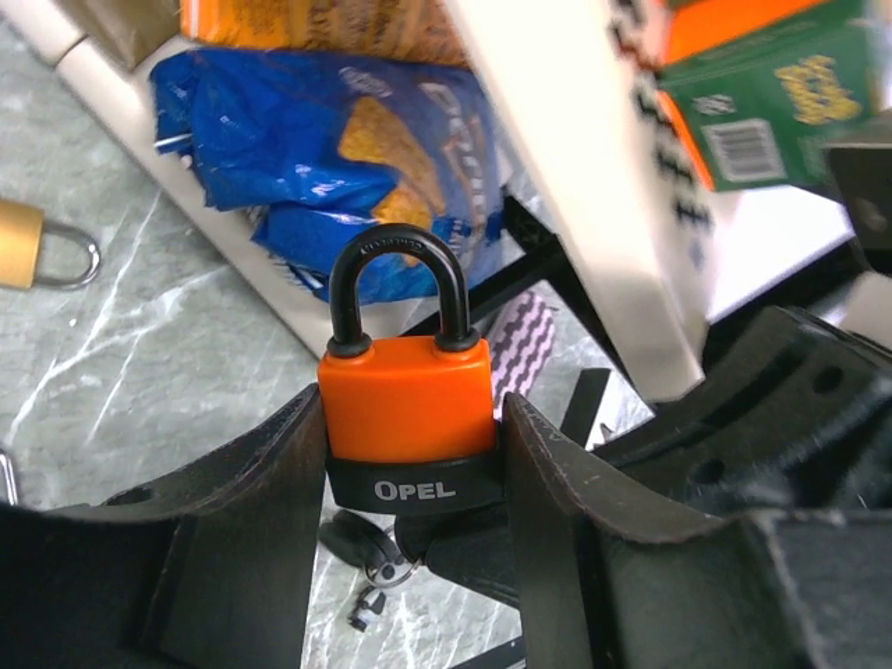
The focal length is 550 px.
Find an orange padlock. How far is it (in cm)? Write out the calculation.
Location: (407, 400)
Endpoints: (389, 224), (418, 513)
Apparent span = √((418 − 389)² + (513 − 224)²) = 290 px
Physical span ≈ 6.9 cm
Depth = focal length × physical span / apparent span = 550 × 6.9 / 290 = 13.1 cm
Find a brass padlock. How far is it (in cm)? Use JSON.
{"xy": [22, 226], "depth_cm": 23.5}
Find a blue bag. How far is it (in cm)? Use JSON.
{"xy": [351, 145], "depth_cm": 24.7}
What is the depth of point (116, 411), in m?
0.27
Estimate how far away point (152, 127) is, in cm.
26.2
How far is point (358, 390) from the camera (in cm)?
12.7
